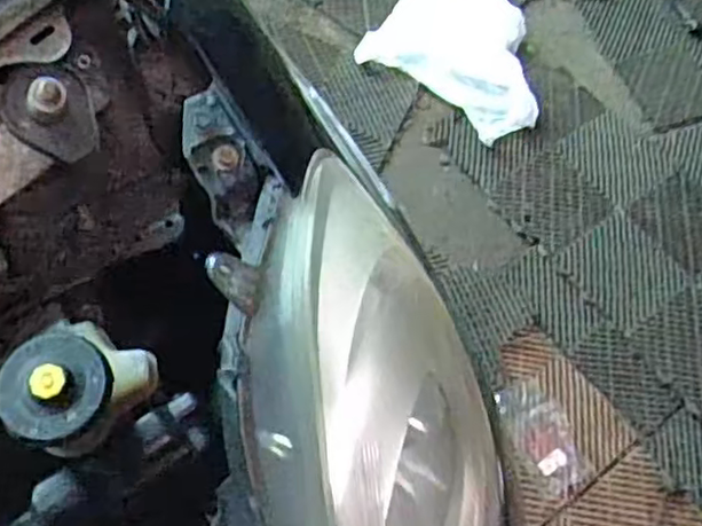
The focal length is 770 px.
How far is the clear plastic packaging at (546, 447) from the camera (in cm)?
140.1
